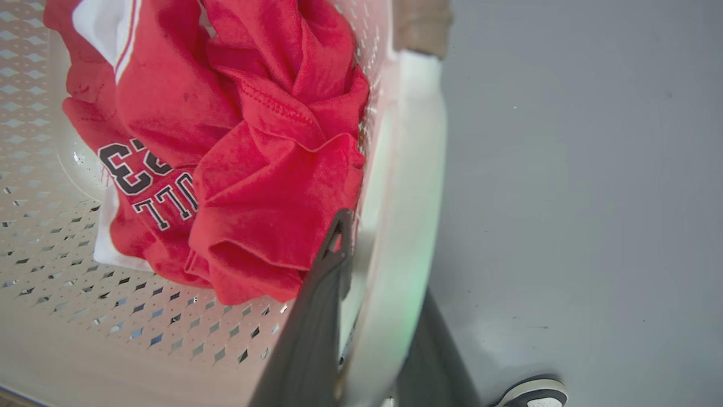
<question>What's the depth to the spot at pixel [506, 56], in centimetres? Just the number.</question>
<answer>24.3</answer>
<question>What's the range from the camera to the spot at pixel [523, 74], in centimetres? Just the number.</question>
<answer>24.8</answer>
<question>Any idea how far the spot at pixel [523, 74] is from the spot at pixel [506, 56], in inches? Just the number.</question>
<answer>0.9</answer>
